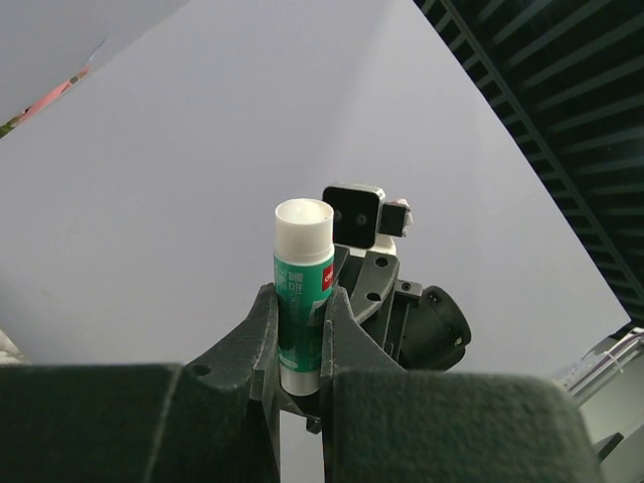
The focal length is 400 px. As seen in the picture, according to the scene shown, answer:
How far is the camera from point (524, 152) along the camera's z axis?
8.742ft

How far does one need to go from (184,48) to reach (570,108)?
2166 millimetres

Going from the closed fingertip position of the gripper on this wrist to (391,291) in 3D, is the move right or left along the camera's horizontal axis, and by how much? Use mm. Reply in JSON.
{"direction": "right", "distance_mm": 46}

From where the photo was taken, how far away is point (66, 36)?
2.196 ft

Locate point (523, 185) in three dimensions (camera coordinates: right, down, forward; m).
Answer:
(0.379, -0.116, 0.749)

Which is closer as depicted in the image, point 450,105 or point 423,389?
point 423,389

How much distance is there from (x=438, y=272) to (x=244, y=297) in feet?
1.216

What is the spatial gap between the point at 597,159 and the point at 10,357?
265.6 cm

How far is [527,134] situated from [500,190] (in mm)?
2116

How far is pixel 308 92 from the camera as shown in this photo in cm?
71.5

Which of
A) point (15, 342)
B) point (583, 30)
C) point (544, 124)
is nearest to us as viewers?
point (15, 342)

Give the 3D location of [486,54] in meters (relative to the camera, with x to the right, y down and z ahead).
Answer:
(0.980, -1.165, 2.377)

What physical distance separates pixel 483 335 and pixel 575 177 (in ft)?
7.126

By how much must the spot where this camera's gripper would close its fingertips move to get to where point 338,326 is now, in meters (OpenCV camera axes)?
(0.010, 0.002, -0.047)

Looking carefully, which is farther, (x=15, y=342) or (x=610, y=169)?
(x=610, y=169)

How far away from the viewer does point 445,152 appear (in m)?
0.735

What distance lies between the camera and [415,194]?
739 mm

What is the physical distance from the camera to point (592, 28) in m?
1.744

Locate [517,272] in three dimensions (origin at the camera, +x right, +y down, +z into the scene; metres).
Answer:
(0.374, 0.050, 0.764)

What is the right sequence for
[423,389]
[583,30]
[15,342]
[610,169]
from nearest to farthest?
[423,389] → [15,342] → [583,30] → [610,169]

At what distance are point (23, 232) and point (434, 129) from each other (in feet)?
2.535

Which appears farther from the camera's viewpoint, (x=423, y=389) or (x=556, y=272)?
(x=556, y=272)

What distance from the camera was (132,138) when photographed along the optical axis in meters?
0.704

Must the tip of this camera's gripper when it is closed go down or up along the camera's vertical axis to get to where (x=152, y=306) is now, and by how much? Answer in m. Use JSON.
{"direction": "down", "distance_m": 0.092}

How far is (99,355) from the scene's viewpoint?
725 mm

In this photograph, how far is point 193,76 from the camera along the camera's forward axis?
70.2 centimetres

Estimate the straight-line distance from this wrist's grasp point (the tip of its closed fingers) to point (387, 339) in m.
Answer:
0.112
